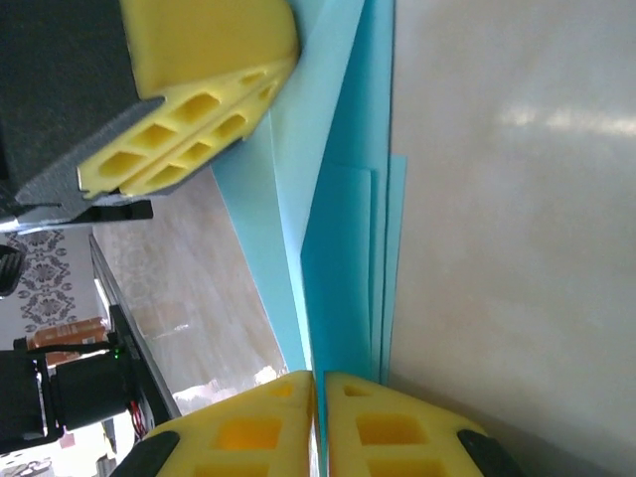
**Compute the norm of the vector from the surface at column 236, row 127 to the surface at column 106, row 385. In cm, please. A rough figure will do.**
34cm

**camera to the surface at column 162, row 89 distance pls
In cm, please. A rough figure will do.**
7cm

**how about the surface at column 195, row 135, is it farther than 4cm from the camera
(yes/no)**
yes

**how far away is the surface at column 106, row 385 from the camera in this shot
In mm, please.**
353mm

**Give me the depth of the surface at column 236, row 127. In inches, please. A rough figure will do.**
4in

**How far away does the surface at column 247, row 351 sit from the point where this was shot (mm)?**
152mm

